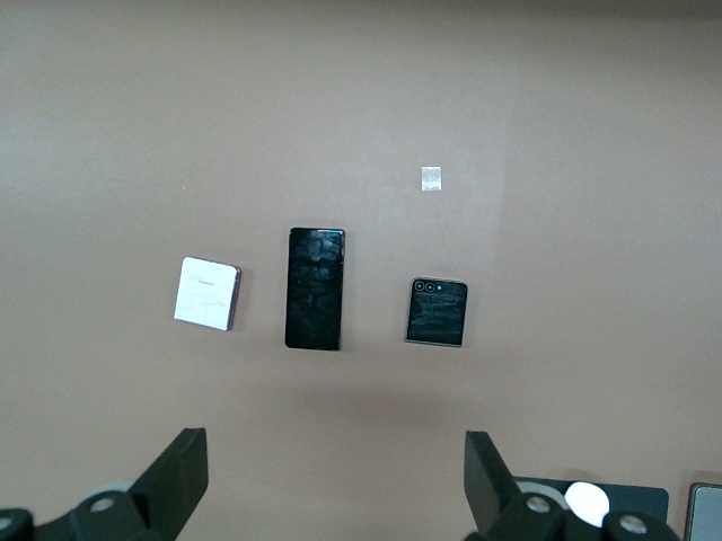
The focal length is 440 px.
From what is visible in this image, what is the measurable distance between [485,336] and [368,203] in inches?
8.94

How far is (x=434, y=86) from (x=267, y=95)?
212mm

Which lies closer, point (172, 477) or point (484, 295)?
point (172, 477)

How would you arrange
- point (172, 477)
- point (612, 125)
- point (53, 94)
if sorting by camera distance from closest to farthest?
point (172, 477) → point (612, 125) → point (53, 94)

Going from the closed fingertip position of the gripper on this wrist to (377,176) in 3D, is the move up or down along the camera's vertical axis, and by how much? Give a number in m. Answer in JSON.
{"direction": "up", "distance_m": 0.188}

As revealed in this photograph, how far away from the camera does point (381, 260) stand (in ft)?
1.846

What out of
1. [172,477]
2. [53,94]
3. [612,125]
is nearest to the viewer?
[172,477]

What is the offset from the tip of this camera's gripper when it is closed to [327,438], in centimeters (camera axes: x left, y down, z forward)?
(3.9, 15.5, 41.6)

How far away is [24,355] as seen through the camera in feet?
1.966

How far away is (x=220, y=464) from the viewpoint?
1.937 feet

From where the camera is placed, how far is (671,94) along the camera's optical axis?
1.729 feet

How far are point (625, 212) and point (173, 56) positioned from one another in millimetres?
608

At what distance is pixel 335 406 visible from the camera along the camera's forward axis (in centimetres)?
57.7

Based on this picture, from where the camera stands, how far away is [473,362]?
22.16 inches

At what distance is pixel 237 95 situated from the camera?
559mm

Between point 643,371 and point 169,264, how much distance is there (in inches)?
24.78

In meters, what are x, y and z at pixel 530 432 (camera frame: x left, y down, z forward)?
(-0.215, 0.203, 0.563)

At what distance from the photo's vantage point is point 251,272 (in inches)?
22.62

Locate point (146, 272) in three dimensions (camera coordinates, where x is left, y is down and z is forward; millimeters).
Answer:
(292, -4, 582)

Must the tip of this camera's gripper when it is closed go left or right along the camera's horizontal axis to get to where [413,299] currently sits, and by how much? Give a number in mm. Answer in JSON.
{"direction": "right", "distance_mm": 73}

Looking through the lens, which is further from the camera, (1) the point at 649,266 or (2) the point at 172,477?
(1) the point at 649,266

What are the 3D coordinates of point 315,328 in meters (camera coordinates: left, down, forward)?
(0.064, 0.069, 0.569)

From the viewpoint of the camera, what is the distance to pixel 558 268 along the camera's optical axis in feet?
1.803

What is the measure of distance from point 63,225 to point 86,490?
0.368 metres

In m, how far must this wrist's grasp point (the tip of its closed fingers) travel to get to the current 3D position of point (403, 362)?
0.412

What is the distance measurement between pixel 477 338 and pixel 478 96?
11.99 inches
